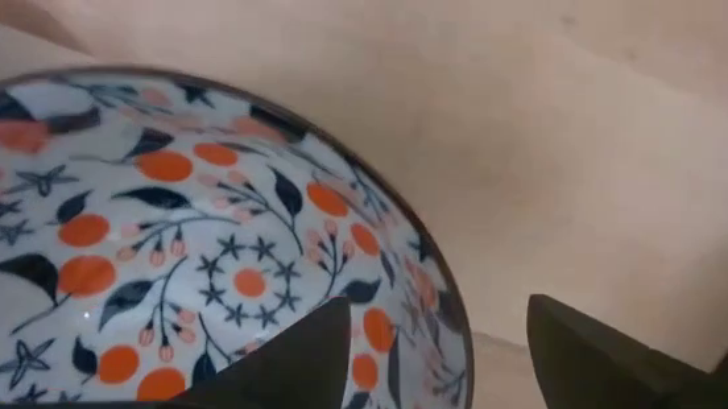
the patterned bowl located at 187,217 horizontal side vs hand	left
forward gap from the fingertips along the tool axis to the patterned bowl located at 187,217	0.017 m
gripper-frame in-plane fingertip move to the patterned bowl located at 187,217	left 0.070 m, up 0.020 m
